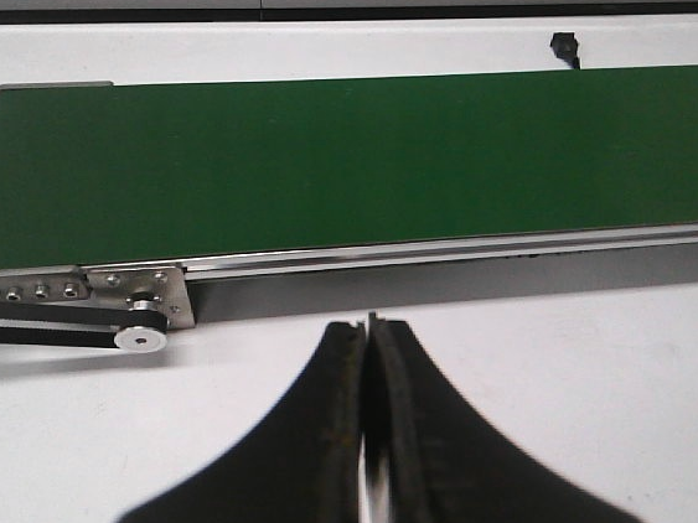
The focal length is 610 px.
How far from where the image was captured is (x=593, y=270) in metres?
0.43

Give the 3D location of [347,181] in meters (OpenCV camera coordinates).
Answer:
(-0.001, -0.050, 0.376)

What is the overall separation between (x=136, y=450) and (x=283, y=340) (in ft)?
0.33

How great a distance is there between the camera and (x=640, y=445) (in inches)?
14.19

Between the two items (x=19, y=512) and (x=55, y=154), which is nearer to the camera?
(x=19, y=512)

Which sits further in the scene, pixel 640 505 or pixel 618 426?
pixel 618 426

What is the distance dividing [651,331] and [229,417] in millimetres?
275

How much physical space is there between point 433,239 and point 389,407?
271mm

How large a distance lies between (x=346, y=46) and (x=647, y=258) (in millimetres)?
327

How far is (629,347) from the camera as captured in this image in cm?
39.7

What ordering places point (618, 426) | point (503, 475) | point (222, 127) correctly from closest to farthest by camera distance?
point (503, 475)
point (618, 426)
point (222, 127)

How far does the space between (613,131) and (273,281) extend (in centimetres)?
25.4

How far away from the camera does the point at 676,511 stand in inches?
13.39

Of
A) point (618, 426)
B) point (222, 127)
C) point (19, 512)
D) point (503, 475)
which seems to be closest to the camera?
point (503, 475)

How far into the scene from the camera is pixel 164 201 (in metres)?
0.36

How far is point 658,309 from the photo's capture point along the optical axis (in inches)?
16.28

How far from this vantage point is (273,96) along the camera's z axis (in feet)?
1.37

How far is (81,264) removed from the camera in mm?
334

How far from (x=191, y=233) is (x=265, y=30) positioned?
310mm

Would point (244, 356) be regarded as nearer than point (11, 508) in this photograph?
No

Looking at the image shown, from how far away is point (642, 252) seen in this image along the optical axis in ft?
1.45

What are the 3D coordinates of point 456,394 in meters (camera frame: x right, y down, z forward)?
(0.015, 0.019, 0.088)

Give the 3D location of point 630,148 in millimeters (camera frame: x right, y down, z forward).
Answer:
(189, -76, 401)
